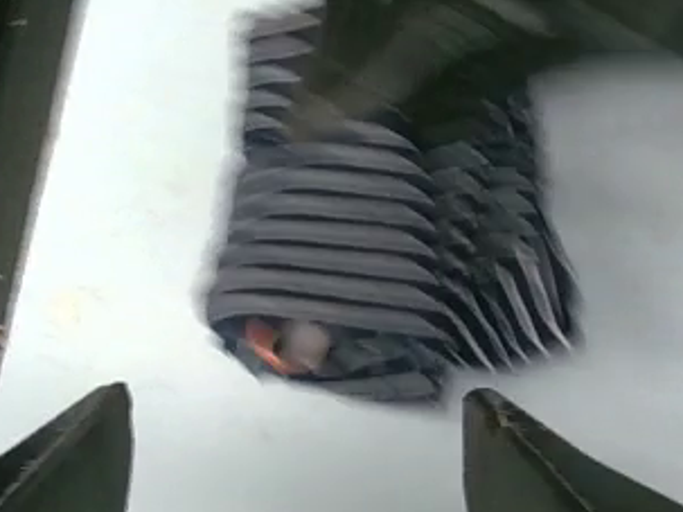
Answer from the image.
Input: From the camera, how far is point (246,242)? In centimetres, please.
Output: approximately 22.8 centimetres
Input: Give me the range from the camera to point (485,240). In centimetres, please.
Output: approximately 23.7 centimetres
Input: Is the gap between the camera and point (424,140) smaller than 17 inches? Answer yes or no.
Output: yes
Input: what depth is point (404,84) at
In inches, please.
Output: approximately 7.9 inches
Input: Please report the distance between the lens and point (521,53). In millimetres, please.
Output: approximately 187 millimetres
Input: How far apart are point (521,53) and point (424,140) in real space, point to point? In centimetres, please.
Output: approximately 4.8 centimetres
